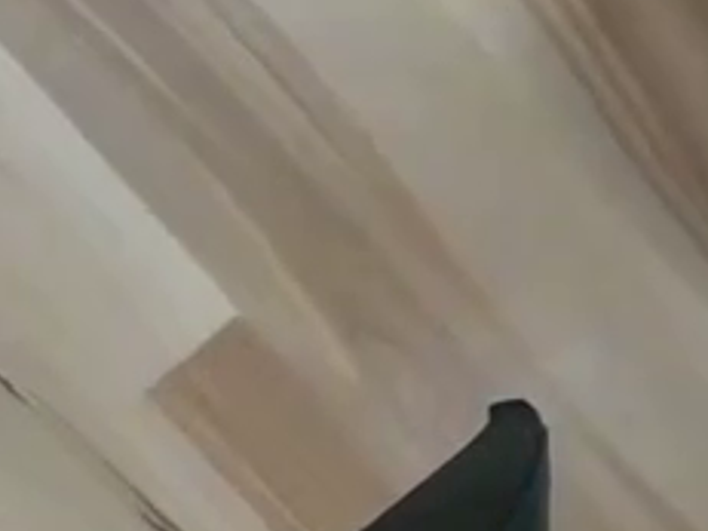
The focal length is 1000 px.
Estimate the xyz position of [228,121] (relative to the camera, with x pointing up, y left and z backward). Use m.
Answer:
(0.035, 0.029, -0.258)

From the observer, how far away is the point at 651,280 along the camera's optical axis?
247mm

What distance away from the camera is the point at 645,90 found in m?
0.242

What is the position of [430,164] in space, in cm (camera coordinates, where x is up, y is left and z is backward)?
(2.5, -2.0, -25.2)

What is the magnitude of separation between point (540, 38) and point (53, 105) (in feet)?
0.392

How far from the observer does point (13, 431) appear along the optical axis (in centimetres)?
27.5

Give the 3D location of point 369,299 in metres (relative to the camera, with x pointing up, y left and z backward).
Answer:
(-0.009, -0.005, -0.258)

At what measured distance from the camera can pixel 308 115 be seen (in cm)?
25.5

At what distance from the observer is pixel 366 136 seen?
0.831ft

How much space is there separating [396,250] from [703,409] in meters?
0.090

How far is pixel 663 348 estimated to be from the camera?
0.249 meters

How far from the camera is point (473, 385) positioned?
0.844 ft

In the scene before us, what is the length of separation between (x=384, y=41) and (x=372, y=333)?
73 millimetres

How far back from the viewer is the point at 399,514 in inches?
3.07

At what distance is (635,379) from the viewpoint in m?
0.251

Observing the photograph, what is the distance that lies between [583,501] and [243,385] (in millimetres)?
93

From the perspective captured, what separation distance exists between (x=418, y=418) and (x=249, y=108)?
0.088 meters

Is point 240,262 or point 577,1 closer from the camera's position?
point 577,1

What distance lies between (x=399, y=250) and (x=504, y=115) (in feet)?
0.141

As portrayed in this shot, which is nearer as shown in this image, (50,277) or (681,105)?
(681,105)

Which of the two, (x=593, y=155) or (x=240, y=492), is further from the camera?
(x=240, y=492)
